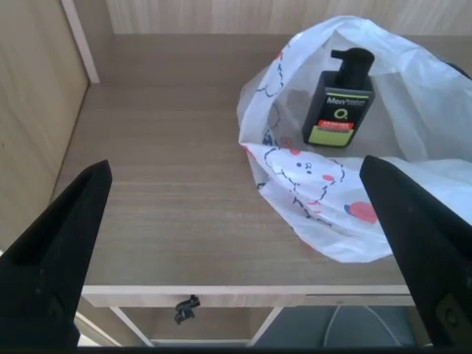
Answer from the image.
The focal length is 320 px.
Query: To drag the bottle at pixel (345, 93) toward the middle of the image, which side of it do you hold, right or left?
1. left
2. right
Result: 1
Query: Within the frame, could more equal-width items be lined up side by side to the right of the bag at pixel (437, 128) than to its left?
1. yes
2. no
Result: 2
